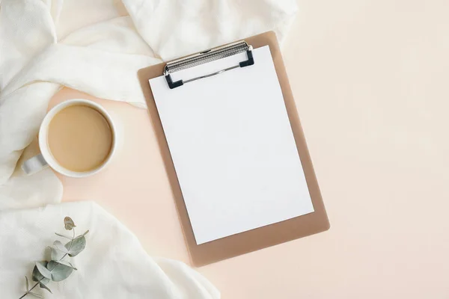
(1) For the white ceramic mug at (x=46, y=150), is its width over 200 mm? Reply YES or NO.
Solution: NO
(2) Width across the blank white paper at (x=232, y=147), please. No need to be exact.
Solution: 146 mm
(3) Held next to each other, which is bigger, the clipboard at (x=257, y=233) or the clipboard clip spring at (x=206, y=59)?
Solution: the clipboard
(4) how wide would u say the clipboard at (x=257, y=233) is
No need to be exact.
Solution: 167 mm
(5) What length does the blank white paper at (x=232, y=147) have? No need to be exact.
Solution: 205 mm
